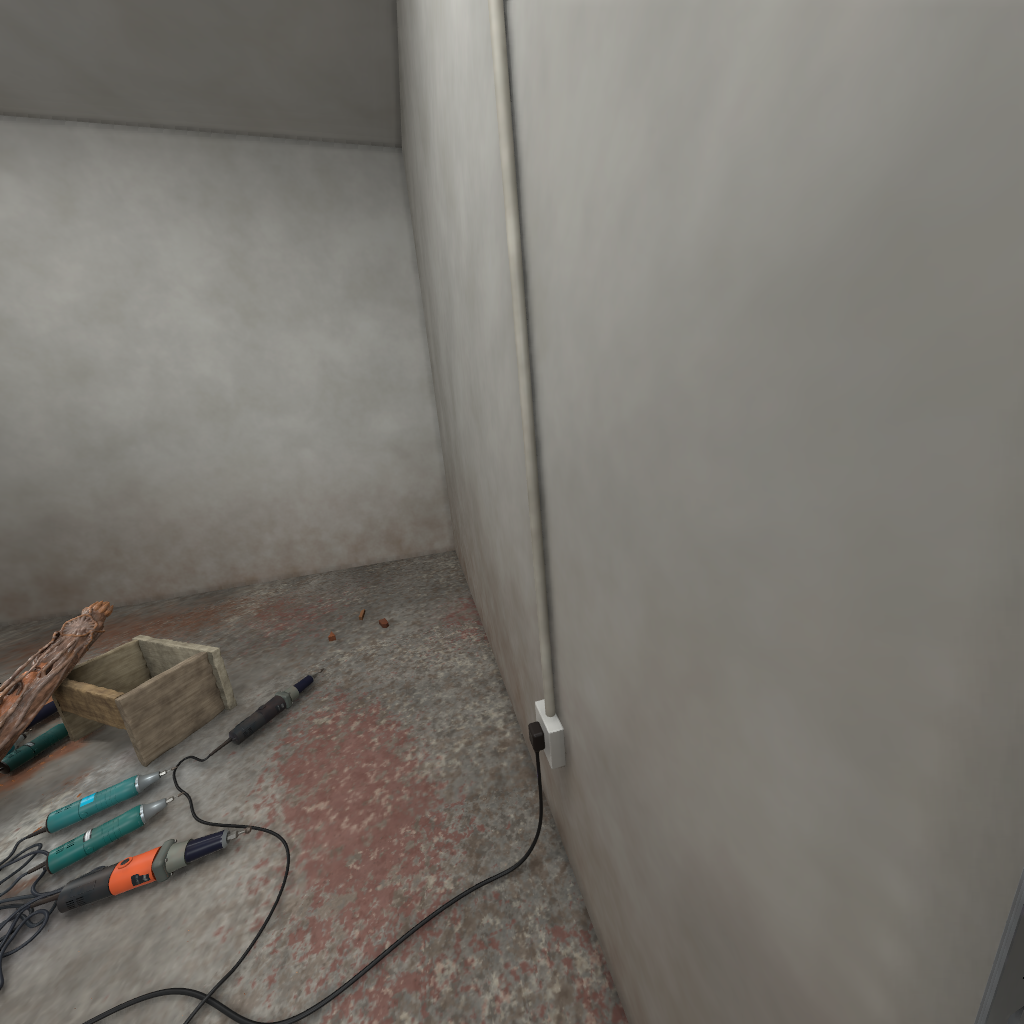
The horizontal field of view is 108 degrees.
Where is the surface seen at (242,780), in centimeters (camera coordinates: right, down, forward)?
(-76.3, 76.0, 103.9)

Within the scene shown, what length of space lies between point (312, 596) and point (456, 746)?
1567 millimetres

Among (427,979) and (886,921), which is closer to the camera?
(886,921)

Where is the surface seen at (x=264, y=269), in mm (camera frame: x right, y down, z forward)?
(-1476, -1446, 2188)

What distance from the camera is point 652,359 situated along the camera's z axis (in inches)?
11.32

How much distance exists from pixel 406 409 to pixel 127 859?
2286mm

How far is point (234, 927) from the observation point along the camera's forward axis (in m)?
0.721

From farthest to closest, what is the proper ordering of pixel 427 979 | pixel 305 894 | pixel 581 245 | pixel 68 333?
pixel 68 333
pixel 305 894
pixel 427 979
pixel 581 245

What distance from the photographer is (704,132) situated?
0.703 feet

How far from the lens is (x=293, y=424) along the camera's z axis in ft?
7.845

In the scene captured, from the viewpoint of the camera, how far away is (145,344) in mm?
2118

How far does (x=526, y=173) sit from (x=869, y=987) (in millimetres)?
759

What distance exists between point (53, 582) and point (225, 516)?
101.6 cm

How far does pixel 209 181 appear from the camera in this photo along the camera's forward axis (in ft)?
6.711

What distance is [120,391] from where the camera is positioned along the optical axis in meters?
2.132

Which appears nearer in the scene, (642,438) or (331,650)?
(642,438)

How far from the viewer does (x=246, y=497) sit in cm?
240.7

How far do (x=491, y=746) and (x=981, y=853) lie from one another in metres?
1.111

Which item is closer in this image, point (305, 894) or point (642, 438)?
point (642, 438)

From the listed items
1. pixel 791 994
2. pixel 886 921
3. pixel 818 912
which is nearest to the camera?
pixel 886 921

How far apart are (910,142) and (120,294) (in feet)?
10.501

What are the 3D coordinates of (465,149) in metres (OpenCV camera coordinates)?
(-0.096, -0.746, 0.755)

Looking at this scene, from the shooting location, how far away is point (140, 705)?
1.100 metres
